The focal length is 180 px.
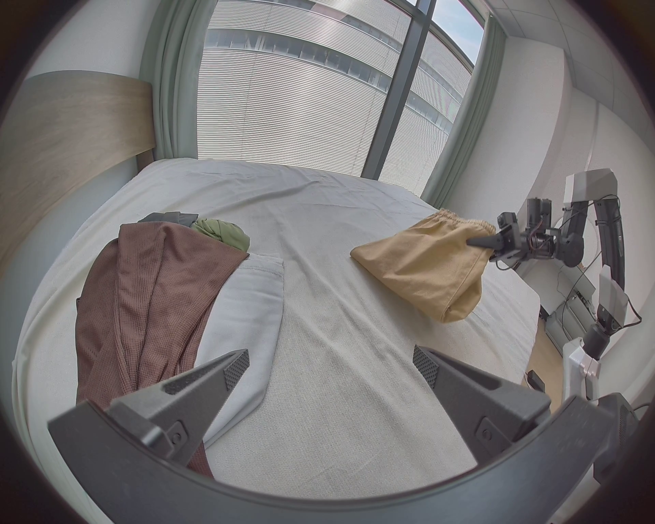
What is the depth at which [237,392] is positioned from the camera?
147 mm

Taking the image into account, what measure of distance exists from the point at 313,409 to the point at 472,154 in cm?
246.8

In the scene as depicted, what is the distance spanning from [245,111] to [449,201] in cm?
216.9

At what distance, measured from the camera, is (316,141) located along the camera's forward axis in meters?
1.14

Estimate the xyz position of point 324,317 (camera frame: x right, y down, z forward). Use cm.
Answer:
(-0.5, 8.8, 27.8)

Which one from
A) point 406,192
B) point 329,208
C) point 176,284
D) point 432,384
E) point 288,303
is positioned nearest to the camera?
point 432,384

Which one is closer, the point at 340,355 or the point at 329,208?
the point at 340,355

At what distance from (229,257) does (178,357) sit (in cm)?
17.2

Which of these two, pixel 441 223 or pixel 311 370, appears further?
pixel 441 223

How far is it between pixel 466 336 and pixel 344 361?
11.59 inches

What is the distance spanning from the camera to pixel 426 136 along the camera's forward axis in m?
1.31

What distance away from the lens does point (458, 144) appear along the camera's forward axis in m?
1.32

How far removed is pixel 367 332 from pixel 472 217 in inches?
81.80

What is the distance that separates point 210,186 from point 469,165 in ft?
7.72

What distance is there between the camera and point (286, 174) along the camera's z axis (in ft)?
2.78

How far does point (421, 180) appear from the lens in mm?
1624

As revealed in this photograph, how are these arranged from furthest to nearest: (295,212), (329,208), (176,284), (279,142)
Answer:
(279,142)
(329,208)
(295,212)
(176,284)

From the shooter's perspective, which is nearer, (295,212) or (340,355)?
(340,355)

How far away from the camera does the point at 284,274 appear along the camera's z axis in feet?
1.07

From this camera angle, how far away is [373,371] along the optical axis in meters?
0.22

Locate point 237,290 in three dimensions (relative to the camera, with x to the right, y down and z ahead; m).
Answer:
(-0.126, 0.039, 0.230)

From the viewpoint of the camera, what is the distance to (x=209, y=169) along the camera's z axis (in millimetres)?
694

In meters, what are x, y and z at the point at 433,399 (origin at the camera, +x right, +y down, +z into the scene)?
(0.156, 0.205, 0.197)
